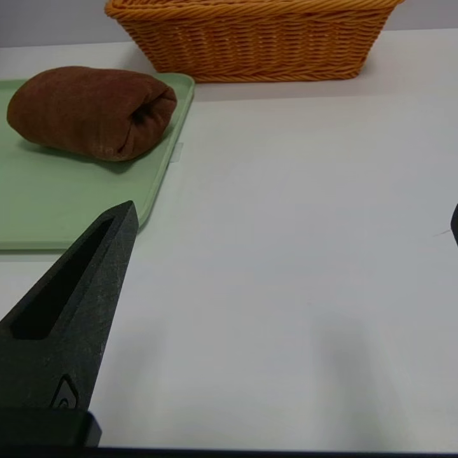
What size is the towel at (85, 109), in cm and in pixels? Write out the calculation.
True size ≈ 12.8 cm
Edges: (13, 96), (168, 125)
Size in the image = √((168 − 13)² + (125 − 96)²) = 158 px
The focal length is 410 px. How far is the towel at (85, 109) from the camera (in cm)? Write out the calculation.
Distance = focal length × true size ÷ size in the image = 410 × 12.8 ÷ 158 = 33.2 cm
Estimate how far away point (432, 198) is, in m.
0.292
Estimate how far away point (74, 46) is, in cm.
57.9
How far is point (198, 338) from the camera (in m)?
0.218
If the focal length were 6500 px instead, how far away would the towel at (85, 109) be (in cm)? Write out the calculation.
Distance = focal length × true size ÷ size in the image = 6500 × 12.8 ÷ 158 = 526.6 cm
